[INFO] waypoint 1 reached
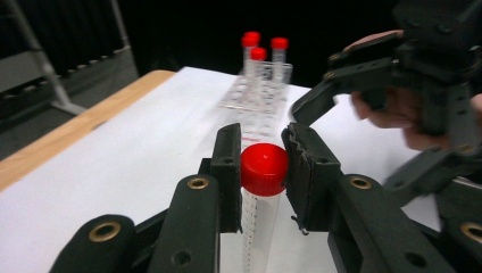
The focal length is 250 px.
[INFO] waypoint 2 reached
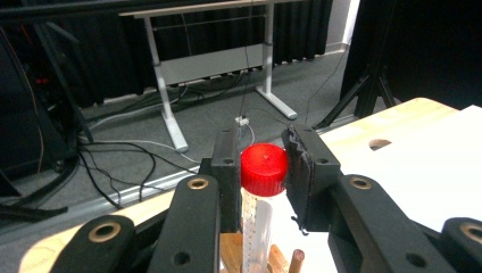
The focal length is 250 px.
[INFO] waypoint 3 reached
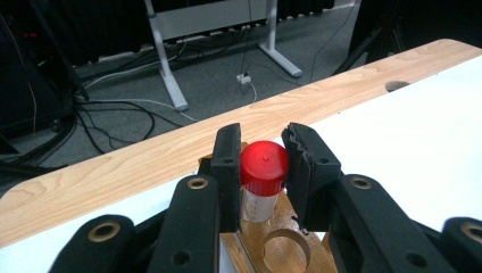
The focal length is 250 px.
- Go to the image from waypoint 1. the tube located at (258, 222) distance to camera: 104mm
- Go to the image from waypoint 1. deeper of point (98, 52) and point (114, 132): Point (98, 52)
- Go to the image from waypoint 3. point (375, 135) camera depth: 290mm
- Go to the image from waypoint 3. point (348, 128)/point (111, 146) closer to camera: Point (348, 128)
